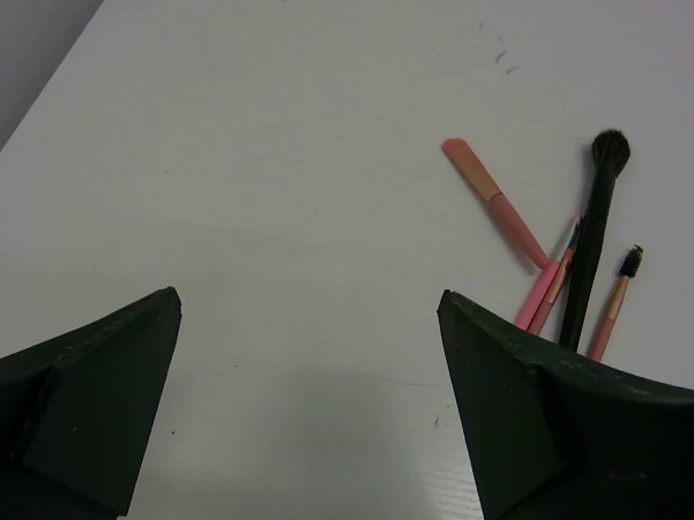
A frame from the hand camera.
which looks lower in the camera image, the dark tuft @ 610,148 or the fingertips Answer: The fingertips are lower in the camera image.
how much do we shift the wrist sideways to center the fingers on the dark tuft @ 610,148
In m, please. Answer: 0.181 m to the right or so.
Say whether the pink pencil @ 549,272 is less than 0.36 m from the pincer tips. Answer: yep
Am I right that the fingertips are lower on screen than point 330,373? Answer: Nope.
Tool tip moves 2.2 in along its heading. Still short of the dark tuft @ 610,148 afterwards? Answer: yep
